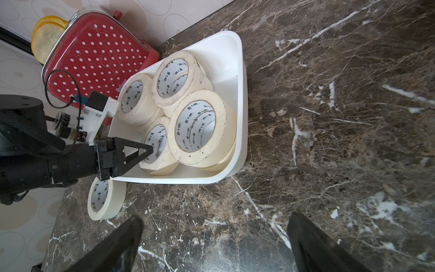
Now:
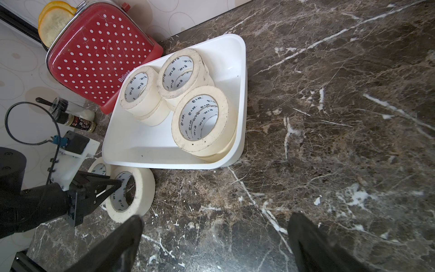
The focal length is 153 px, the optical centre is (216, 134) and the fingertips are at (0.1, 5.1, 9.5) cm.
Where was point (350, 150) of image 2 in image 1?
[370, 152]
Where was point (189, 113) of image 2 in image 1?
[185, 121]
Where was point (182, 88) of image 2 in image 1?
[178, 93]
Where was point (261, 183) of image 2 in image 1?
[269, 193]
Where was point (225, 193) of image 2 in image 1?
[230, 205]
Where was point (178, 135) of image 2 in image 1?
[175, 147]
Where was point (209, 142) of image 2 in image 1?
[207, 153]
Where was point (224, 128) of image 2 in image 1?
[222, 137]
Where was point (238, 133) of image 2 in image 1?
[239, 140]
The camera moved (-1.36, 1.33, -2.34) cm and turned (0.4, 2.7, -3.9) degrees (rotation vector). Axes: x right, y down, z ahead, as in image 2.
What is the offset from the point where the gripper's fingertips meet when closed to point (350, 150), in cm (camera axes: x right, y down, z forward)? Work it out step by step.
Match in image 1: (370, 152)
Lens distortion: small
Corrected for the turn = (370, 152) rotated by (-0.4, -2.7, 3.9) degrees = (355, 162)
Shift in y = 162 − 150 = 12 px
Pixels from centre = 162 − 134 = 28 px
Depth = (focal length × move down − pixels from centre × move ahead) / shift = (153 × 1.33 − 28 × (-2.34)) / 12 = (203.49 − (-65.52)) / 12 = 269.01 / 12 = 22.4 cm
Right of the camera ≈ 19.7 cm
Down from the camera ≈ 2.1 cm
Offset = (right, down, depth) − fingertips = (19.7, 2.1, 22.4) − (0.1, 5.1, 9.5) = (19.6, -3.0, 12.9) cm
Between the fingers? no
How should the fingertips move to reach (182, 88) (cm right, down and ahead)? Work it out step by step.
Match in image 1: (178, 93)
Lens distortion: small
Corrected for the turn = (178, 93) rotated by (-0.4, -2.7, 3.9) degrees = (173, 91)
Shift in x = 173 − 182 = -9 px, too small to triangulate
Estimated depth ≈ 29.9 cm
Right of the camera ≈ -6.7 cm
Down from the camera ≈ -8.6 cm
Offset = (right, down, depth) − fingertips = (-6.7, -8.6, 29.9) − (0.1, 5.1, 9.5) = (-6.8, -13.7, 20.4) cm
Between the fingers? no
